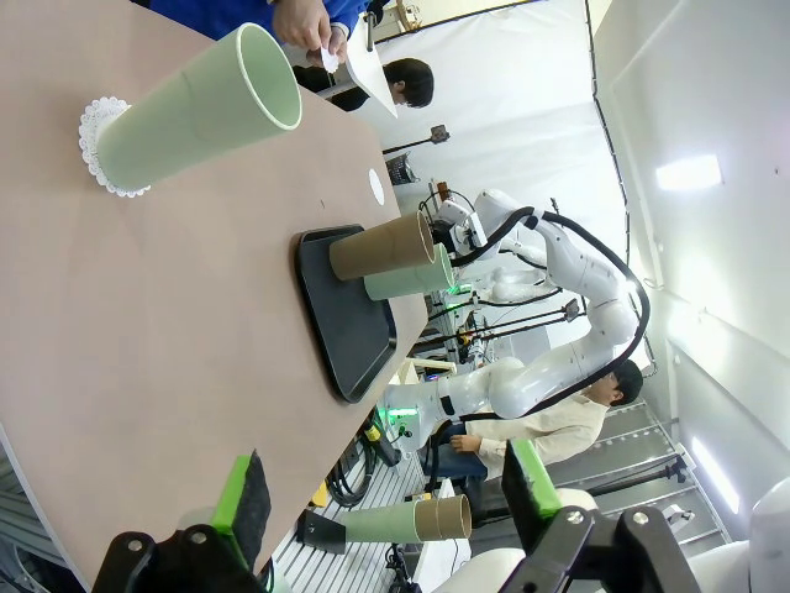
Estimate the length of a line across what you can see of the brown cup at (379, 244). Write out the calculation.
Real size ~ 6.9 cm
Opposite edges: (376, 227), (385, 270)
Size in the image = sqrt((385 - 376)**2 + (270 - 227)**2) = 44 px
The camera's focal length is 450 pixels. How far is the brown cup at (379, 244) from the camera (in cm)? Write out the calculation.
Depth = focal length * real size / size in the image = 450 * 6.9 / 44 = 70.6 cm
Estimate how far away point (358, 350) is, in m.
0.732
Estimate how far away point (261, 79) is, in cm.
31.8
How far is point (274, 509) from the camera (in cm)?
42.1
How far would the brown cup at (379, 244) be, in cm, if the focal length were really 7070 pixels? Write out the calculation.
Depth = focal length * real size / size in the image = 7070 * 6.9 / 44 = 1108.7 cm
